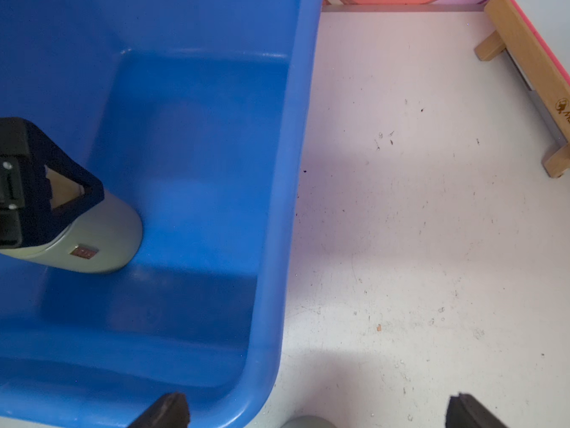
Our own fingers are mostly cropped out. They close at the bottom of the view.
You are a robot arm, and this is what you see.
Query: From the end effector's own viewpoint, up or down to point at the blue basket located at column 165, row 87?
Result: Up, toward the blue basket.
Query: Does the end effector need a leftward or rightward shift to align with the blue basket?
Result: left
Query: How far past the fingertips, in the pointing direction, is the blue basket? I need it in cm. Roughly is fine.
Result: Around 34 cm to go.
